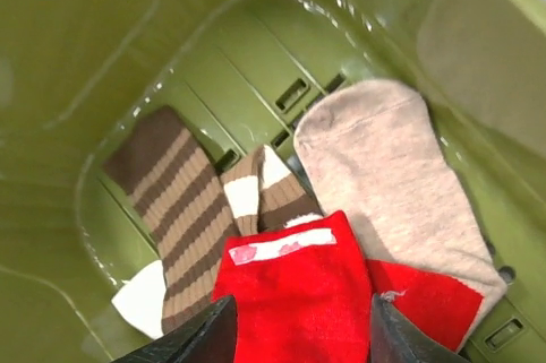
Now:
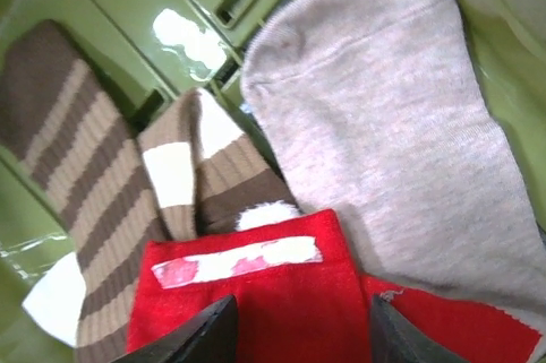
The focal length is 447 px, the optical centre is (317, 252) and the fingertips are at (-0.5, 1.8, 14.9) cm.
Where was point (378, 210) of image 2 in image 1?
[378, 219]
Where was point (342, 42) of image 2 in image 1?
[356, 119]
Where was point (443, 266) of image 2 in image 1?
[420, 255]
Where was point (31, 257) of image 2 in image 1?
[121, 268]
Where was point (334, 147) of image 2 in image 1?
[350, 180]
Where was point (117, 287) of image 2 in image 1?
[197, 274]
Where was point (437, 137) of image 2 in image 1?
[415, 176]
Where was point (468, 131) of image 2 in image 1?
[433, 173]
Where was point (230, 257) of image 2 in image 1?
[277, 244]
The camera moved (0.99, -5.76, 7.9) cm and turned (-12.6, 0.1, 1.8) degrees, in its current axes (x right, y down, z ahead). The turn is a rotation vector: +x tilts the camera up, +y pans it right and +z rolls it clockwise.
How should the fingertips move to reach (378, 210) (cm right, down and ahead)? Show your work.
Same point in image 1: (378, 219)
Lens distortion: small
With the camera's turn undone = (378, 219) rotated by (12.6, -0.1, -1.8) degrees = (377, 115)
Shift in y = 115 - 210 = -95 px
Pixels from centre = 115 - 252 = -137 px
Depth = (focal length · move down - pixels from centre · move ahead) / shift = (447 · (-5.76) - (-137) · 7.9) / (-95) = (-2574.72 - (-1082.3)) / (-95) = -1492.42 / (-95) = 15.7 cm
Right of the camera = (x - centre x) · depth / focal length = (378 - 317) · 15.7 / 447 = 2.1 cm
Down from the camera = (y - centre y) · depth / focal length = (210 - 252) · 15.7 / 447 = -1.5 cm
Offset = (right, down, depth) - fingertips = (2.1, -1.5, 15.7) - (-0.5, 1.8, 14.9) = (2.6, -3.3, 0.8) cm
Would the fingertips close on that exact spot? no
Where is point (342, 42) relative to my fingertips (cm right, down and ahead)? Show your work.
Same point in image 1: (356, 119)
Lens distortion: small
With the camera's turn undone = (356, 119) rotated by (12.6, -0.1, -1.8) degrees = (353, 1)
Shift in y = 1 - 42 = -41 px
Pixels from centre = 1 - 252 = -251 px
Depth = (focal length · move down - pixels from centre · move ahead) / shift = (447 · (-5.76) - (-251) · 7.9) / (-41) = (-2574.72 - (-1982.9)) / (-41) = -591.82 / (-41) = 14.4 cm
Right of the camera = (x - centre x) · depth / focal length = (342 - 317) · 14.4 / 447 = 0.8 cm
Down from the camera = (y - centre y) · depth / focal length = (42 - 252) · 14.4 / 447 = -6.8 cm
Offset = (right, down, depth) - fingertips = (0.8, -6.8, 14.4) - (-0.5, 1.8, 14.9) = (1.3, -8.6, -0.5) cm
Would the fingertips close on that exact spot? no
